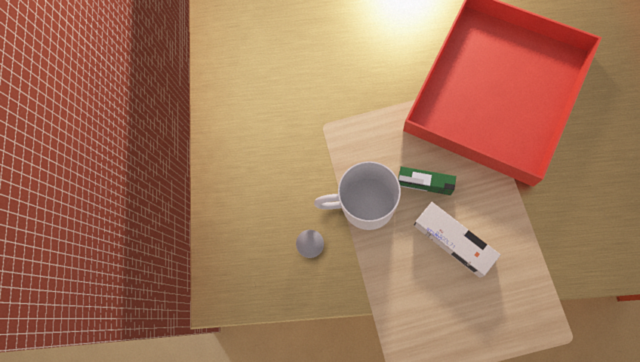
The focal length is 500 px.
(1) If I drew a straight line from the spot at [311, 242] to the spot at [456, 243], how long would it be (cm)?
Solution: 19.8 centimeters
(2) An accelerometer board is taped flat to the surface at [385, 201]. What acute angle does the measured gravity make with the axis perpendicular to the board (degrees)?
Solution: 0°
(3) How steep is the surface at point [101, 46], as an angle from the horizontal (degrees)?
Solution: 90°
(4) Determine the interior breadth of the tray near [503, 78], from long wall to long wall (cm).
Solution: 19.9 centimeters
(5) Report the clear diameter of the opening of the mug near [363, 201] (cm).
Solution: 7.9 centimeters
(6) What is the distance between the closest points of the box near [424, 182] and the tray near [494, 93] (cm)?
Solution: 4.2 centimeters
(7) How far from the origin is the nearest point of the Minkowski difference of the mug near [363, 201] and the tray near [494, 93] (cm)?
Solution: 8.6 centimeters
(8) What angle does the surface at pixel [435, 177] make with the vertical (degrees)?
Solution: 90°
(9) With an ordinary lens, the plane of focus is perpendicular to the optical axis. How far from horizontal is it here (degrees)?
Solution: 16°
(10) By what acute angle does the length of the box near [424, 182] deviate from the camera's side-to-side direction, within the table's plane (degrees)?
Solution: 12°
